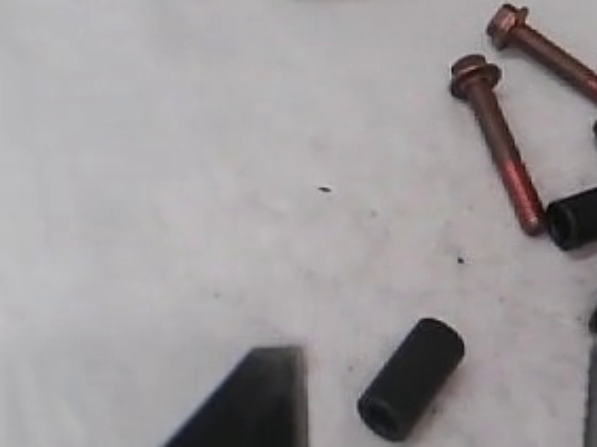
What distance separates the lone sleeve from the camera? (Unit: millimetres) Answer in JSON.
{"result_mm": 301}
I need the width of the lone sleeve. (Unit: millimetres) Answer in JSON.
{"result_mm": 18}
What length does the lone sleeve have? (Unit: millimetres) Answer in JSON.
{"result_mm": 38}
